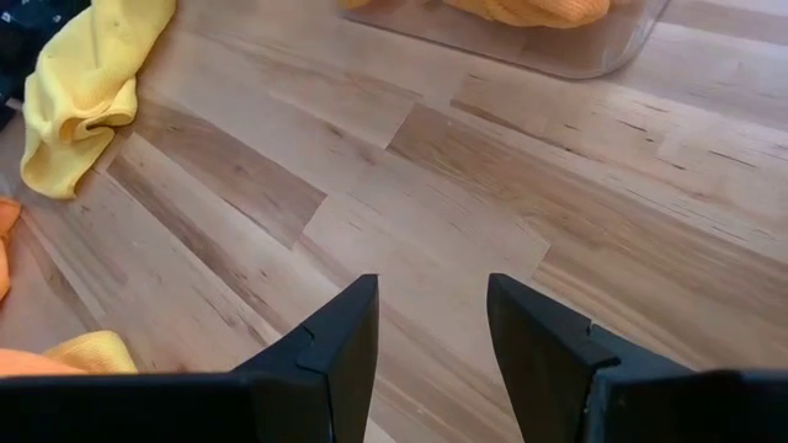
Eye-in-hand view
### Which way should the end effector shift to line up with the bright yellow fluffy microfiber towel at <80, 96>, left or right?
Left.

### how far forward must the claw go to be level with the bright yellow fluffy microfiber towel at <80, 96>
About 28.7 cm, forward only.

